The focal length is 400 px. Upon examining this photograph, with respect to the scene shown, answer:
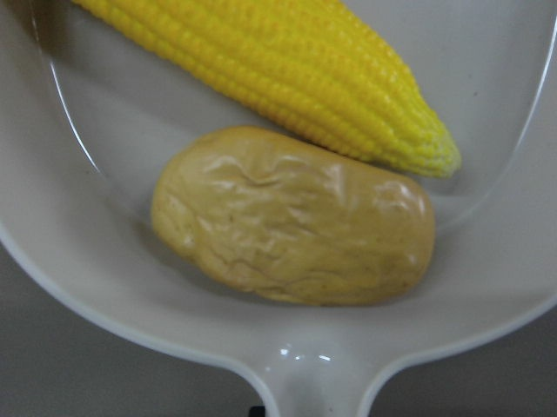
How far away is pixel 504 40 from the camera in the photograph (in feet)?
0.563

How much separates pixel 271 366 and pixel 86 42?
14.1cm

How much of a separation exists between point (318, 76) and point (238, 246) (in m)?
0.062

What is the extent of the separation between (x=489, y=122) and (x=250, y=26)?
0.113 metres

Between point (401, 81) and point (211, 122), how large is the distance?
7.6 centimetres

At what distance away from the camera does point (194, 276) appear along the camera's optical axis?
151 mm

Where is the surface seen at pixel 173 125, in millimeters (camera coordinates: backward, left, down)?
(-166, 43, -35)

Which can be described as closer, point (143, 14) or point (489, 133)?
point (143, 14)

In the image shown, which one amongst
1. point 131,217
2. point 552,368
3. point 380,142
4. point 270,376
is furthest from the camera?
point 552,368

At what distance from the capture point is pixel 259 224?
5.10 inches

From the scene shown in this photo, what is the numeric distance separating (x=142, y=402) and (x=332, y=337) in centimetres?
10.3

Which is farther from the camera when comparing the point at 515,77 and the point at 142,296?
the point at 515,77

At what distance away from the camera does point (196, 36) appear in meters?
0.131

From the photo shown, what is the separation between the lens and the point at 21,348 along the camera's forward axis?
17.6cm

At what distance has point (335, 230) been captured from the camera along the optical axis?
0.131 meters

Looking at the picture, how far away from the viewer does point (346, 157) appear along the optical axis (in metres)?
0.138

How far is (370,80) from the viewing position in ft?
0.450

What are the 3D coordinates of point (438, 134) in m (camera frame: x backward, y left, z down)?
(-0.152, -0.060, -0.029)

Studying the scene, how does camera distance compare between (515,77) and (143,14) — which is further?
(515,77)

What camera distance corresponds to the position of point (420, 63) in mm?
171

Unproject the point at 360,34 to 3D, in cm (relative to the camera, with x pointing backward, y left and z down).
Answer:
(-13.9, -2.8, -6.1)

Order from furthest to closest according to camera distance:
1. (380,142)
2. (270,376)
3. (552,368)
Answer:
(552,368) → (380,142) → (270,376)

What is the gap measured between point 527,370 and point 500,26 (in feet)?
0.526
